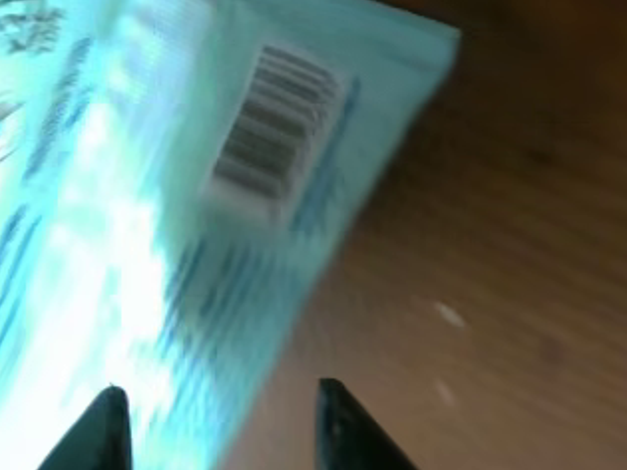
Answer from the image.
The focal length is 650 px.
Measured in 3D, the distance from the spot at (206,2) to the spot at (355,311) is 66 mm.
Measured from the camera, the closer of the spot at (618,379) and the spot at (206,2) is the spot at (206,2).
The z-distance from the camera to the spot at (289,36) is 115 mm.
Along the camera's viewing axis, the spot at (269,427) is 139 mm out.
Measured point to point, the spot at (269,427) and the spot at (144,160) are 63 mm apart.
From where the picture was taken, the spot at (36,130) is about 115 mm away.
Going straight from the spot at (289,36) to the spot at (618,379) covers 96 mm.
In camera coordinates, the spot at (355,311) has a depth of 133 mm.
